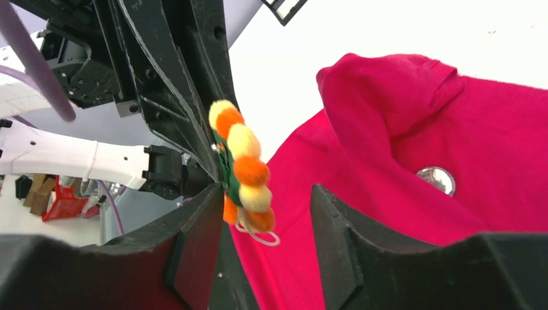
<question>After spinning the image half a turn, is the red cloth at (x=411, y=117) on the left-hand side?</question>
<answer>Yes</answer>
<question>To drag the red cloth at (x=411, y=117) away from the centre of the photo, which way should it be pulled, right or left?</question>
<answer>Right</answer>
